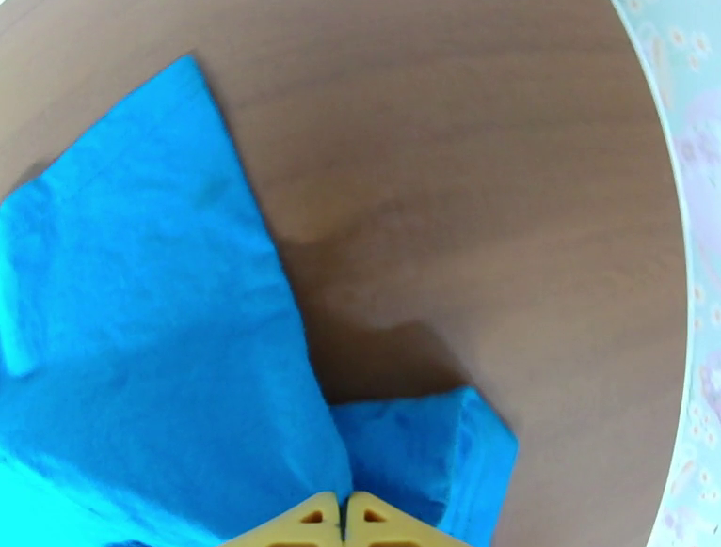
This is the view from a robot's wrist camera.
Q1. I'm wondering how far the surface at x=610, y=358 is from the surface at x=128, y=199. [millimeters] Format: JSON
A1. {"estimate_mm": 221}

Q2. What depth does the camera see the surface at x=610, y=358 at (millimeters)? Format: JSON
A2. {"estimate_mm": 156}

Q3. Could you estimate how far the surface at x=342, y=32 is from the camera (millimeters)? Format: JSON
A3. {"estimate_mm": 133}

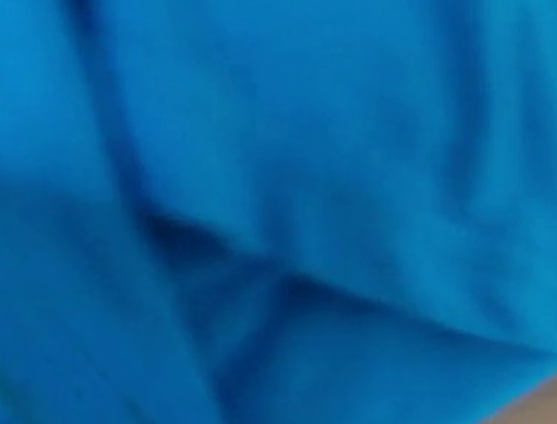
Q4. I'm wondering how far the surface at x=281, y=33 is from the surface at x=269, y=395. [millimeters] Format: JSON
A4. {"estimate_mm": 62}

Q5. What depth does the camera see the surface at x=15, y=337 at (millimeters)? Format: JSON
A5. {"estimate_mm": 80}

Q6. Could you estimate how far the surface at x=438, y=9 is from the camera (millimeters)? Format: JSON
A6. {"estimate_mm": 103}

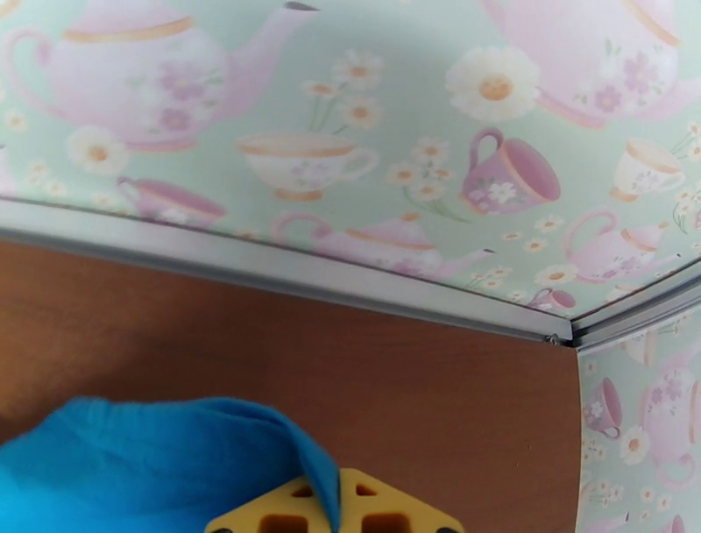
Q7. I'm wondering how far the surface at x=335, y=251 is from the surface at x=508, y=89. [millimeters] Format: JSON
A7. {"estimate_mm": 150}

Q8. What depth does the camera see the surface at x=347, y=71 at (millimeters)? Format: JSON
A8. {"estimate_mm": 115}

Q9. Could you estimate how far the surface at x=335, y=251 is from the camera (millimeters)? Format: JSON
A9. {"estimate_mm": 236}

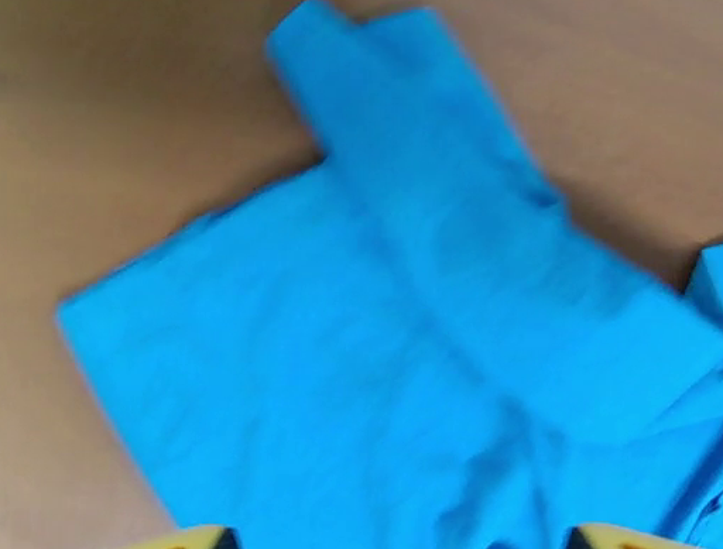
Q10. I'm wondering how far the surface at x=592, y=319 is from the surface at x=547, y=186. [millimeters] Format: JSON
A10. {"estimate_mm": 71}

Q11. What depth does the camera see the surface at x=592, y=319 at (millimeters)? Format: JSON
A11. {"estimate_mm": 206}

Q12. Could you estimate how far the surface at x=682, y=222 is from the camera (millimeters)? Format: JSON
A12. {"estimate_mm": 259}

